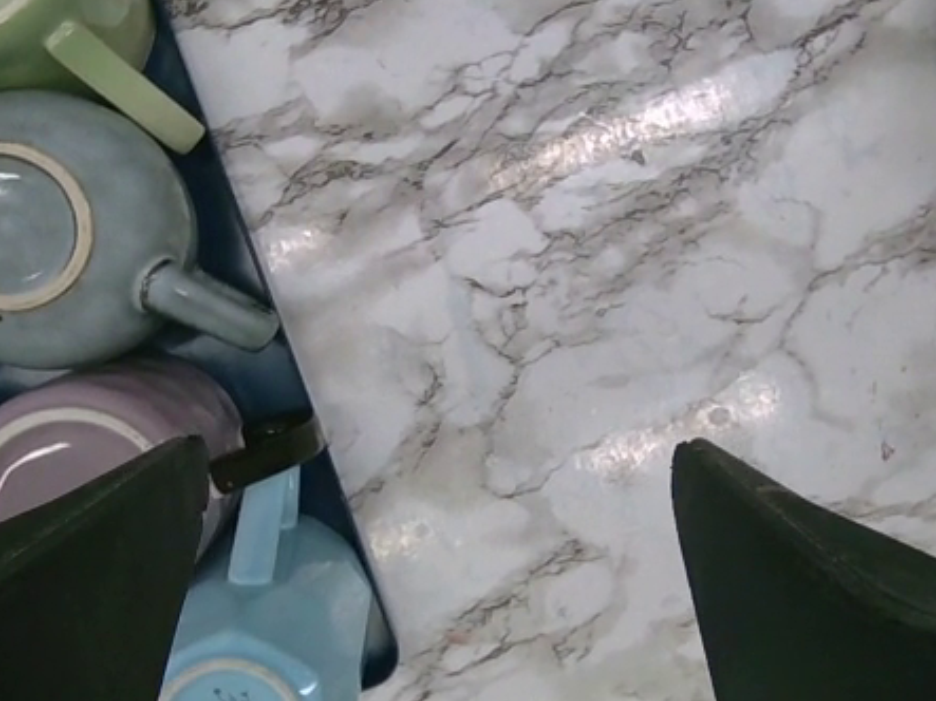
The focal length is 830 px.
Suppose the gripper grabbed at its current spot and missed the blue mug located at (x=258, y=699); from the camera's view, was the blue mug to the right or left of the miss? Left
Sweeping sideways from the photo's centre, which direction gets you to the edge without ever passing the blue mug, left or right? Right
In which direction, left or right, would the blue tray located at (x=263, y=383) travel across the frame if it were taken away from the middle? Left
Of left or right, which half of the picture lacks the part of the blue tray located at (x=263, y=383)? Right
